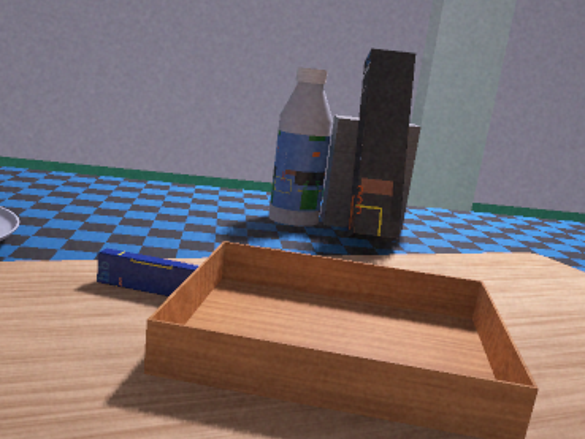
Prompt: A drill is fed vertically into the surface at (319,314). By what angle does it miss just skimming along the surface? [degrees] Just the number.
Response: 90

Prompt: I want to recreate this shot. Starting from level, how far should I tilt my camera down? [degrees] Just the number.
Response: 13

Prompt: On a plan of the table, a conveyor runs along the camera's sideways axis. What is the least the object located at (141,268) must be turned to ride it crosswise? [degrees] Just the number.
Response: 80

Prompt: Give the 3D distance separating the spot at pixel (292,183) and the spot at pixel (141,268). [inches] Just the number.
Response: 10

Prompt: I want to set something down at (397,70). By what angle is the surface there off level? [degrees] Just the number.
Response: 68

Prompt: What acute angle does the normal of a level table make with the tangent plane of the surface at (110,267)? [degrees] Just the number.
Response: 0

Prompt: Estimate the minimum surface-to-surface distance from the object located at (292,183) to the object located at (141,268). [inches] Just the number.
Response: 9

